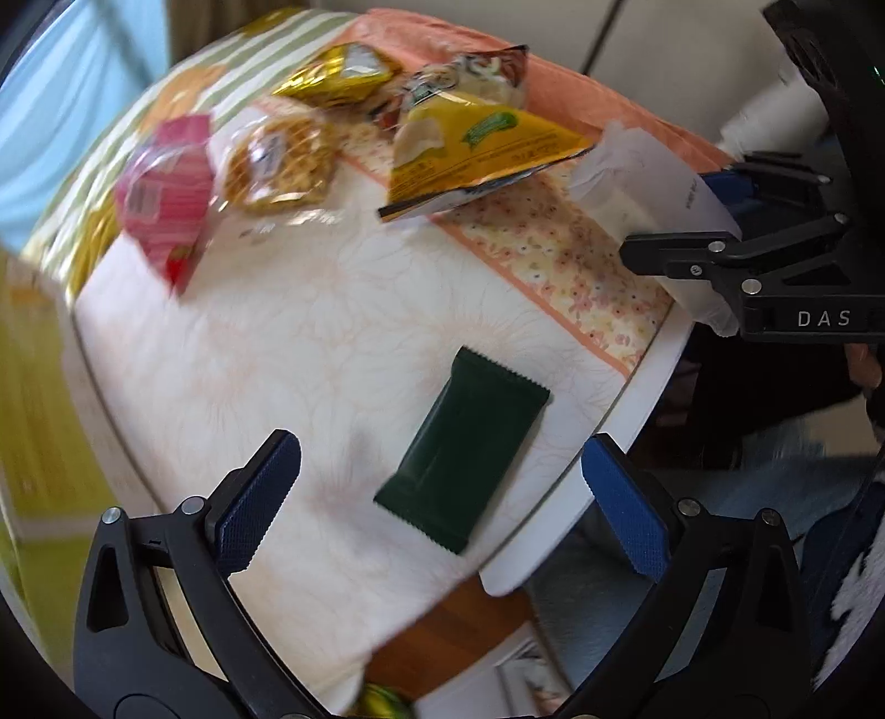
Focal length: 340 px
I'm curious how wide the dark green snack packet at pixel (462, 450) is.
2.0 inches
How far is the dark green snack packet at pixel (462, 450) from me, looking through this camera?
6.8 inches
